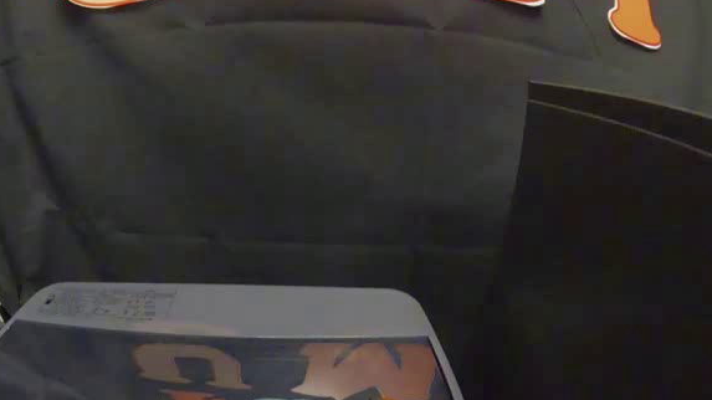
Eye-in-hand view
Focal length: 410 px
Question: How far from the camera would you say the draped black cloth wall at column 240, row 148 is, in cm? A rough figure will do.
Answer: 57 centimetres

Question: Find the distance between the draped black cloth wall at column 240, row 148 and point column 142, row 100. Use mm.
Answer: 177 millimetres

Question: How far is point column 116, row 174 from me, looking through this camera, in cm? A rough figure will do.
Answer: 57 centimetres

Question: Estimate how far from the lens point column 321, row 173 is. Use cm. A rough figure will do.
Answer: 59 centimetres

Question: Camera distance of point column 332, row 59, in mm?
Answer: 539 millimetres

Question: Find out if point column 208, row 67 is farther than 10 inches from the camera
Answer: Yes

